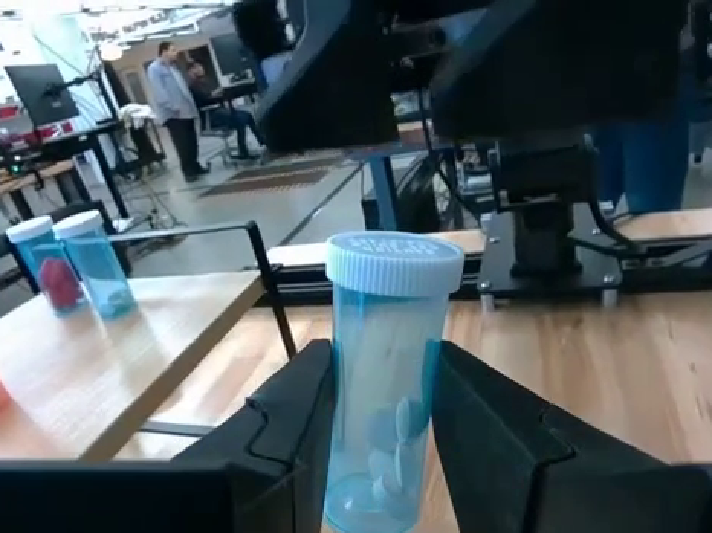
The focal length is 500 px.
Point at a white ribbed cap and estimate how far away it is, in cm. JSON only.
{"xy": [396, 264], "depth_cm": 8.9}
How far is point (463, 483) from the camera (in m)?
0.08
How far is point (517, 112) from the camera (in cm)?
10.4
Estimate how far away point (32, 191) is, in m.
3.46
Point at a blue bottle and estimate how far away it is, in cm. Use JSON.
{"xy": [81, 235], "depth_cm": 28.2}
